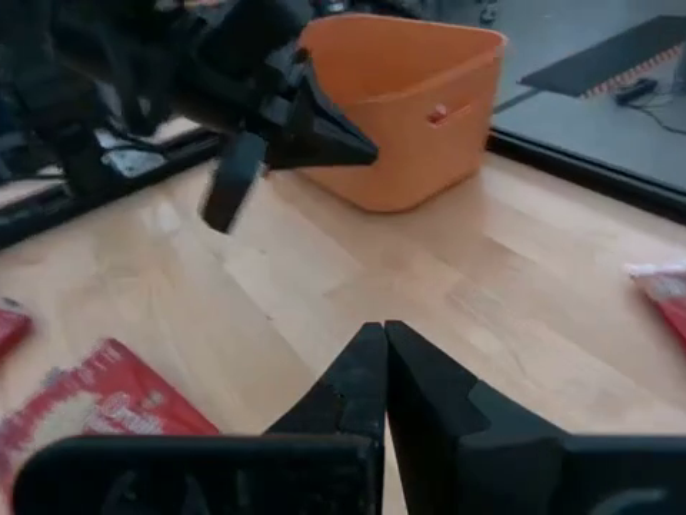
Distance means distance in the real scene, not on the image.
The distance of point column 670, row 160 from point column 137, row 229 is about 2026 mm.
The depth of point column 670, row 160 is 1807 mm.
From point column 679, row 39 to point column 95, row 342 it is 3448 mm.
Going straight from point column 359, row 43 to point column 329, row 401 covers 593 mm.
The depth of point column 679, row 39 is 2700 mm.
